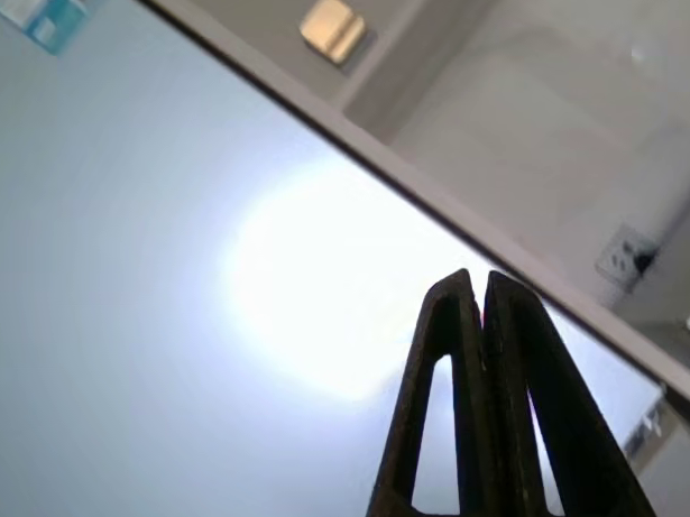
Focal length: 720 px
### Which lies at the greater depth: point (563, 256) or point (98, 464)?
point (563, 256)

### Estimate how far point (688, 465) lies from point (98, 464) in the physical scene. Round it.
17 in

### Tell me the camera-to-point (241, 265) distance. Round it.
23 in

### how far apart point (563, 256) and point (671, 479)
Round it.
33 in

